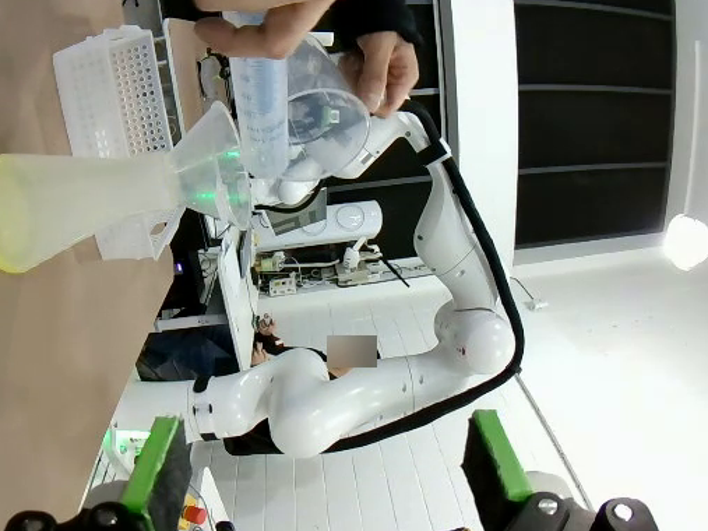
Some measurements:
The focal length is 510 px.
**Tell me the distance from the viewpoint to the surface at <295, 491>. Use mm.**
Maybe 2764 mm.

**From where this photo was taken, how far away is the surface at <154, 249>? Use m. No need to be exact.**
Around 0.59 m.

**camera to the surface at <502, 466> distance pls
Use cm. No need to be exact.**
Looks like 11 cm.

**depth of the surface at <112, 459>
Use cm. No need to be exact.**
Close to 74 cm.

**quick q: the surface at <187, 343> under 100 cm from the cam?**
no

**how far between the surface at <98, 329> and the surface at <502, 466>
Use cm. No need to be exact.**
Just about 55 cm.

